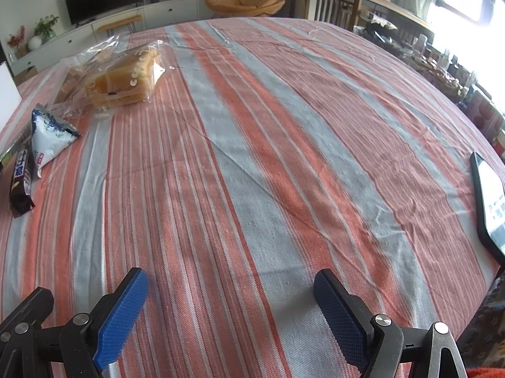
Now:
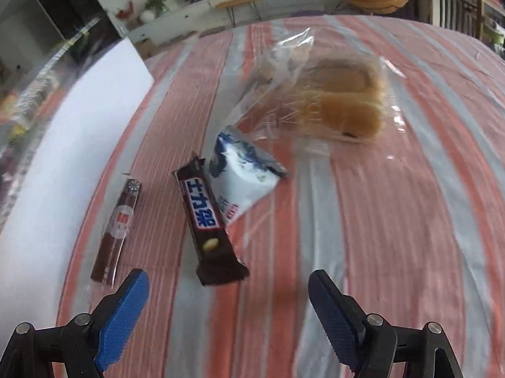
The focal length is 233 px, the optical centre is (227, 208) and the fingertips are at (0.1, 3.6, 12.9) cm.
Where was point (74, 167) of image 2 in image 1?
out of view
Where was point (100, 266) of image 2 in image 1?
out of view
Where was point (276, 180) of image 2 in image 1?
[74, 138]
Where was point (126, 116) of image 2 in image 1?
out of view
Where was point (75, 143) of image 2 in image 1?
out of view
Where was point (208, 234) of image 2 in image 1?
[16, 179]
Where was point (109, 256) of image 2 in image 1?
out of view
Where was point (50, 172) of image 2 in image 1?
out of view
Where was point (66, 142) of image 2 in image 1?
out of view
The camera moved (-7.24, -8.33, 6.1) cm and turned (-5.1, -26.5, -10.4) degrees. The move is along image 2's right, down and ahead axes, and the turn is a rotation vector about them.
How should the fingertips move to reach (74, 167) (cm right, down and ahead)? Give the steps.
In image 1: out of view, so can't triangulate
Depth ≈ 20.1 cm
Right of the camera ≈ -15.9 cm
Down from the camera ≈ -4.3 cm
From the fingertips = (right, down, depth) - fingertips = (-15.9, -4.3, 20.1) - (0.1, 3.6, 12.9) = (-16.0, -7.9, 7.2) cm
Would closing now pinch that exact spot? no
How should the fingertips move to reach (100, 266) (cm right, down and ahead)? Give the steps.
In image 1: out of view, so can't triangulate
Depth ≈ 15.4 cm
Right of the camera ≈ -9.6 cm
Down from the camera ≈ 4.4 cm
From the fingertips = (right, down, depth) - fingertips = (-9.6, 4.4, 15.4) - (0.1, 3.6, 12.9) = (-9.7, 0.8, 2.5) cm
Would closing now pinch that exact spot? no
